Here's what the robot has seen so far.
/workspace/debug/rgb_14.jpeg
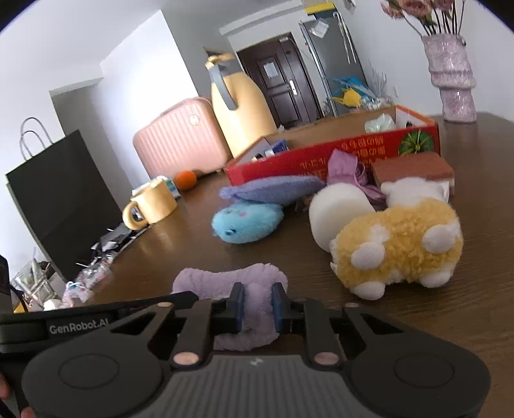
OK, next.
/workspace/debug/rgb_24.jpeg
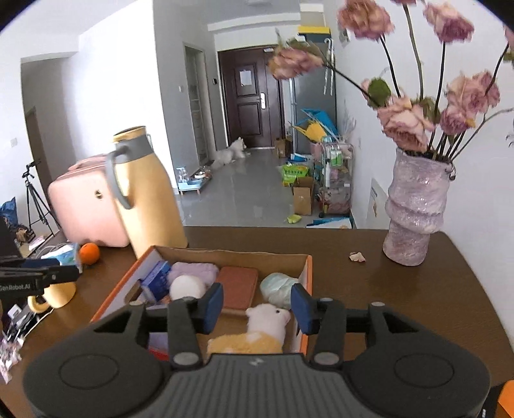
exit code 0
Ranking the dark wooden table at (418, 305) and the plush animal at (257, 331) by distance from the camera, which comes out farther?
The dark wooden table.
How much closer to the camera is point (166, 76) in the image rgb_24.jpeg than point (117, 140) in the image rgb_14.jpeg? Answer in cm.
82.2 cm.
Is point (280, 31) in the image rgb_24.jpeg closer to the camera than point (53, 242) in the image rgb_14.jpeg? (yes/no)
No.
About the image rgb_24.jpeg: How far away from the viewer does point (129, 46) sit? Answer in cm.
187.9 cm.
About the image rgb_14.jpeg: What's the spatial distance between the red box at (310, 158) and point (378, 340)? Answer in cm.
29.0 cm.
